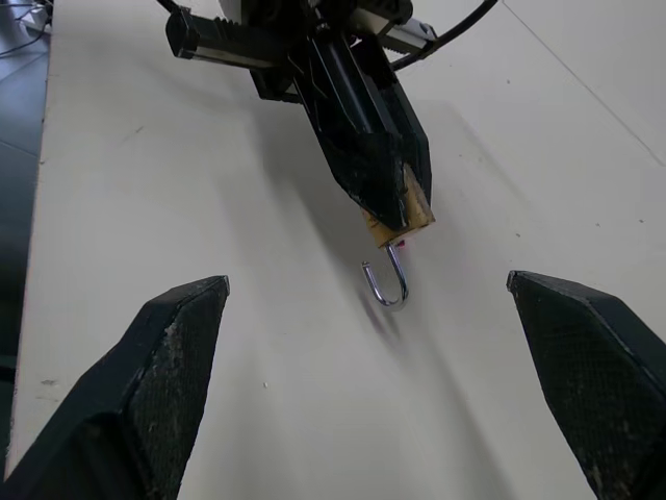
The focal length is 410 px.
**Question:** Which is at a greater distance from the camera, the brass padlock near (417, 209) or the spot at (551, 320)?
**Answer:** It's the brass padlock near (417, 209).

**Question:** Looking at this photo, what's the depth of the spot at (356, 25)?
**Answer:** Its depth is about 6.3 in.

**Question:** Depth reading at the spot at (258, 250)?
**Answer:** The camera is 7.5 in from the spot at (258, 250).

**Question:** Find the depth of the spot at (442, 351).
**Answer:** 7.0 in.

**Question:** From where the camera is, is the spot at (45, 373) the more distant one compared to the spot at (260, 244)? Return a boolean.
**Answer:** False

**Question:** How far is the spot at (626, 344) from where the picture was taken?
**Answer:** Its depth is about 2.6 in.

